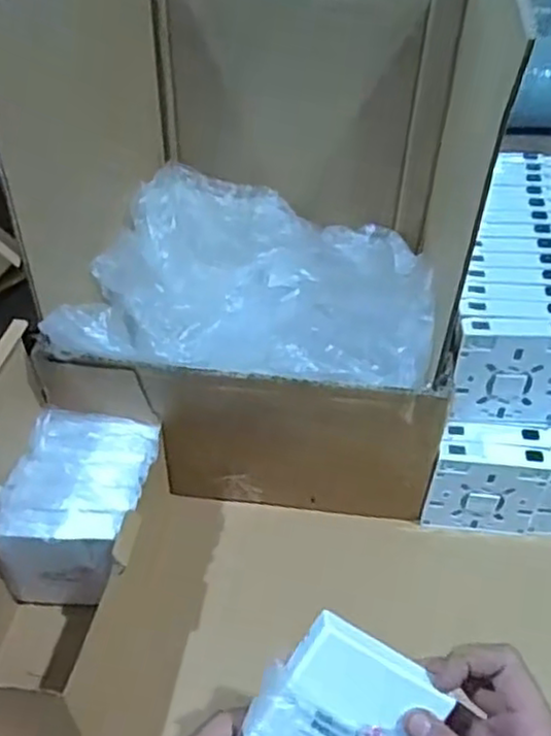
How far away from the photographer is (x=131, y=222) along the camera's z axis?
24.32 inches

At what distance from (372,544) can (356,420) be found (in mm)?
119

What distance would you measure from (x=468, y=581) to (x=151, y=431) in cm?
27.7

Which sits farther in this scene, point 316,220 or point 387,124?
point 316,220

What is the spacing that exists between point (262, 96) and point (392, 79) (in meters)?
0.123

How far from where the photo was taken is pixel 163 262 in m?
0.597

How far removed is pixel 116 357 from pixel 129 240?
14.0 centimetres

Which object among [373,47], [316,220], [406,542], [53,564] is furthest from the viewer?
[316,220]

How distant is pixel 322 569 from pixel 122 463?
0.179 metres

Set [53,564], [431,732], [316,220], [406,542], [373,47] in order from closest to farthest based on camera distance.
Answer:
[431,732] → [53,564] → [406,542] → [373,47] → [316,220]

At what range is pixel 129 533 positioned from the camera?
0.467 meters

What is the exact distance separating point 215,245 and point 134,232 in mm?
72

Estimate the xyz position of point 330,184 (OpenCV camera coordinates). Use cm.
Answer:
(5.6, -18.8, 73.4)

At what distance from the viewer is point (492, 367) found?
530 mm

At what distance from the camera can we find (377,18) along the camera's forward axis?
626 mm

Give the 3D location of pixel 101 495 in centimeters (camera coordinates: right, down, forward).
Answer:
(-12.2, 8.9, 49.0)

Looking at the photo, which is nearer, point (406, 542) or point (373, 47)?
point (406, 542)

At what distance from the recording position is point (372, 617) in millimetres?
547

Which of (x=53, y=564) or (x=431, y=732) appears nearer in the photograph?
(x=431, y=732)

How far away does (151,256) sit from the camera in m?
0.595

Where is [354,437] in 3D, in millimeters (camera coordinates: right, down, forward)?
(59, 52, 529)

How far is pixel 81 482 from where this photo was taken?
1.611 feet

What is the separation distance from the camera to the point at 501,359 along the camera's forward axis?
1.721 feet
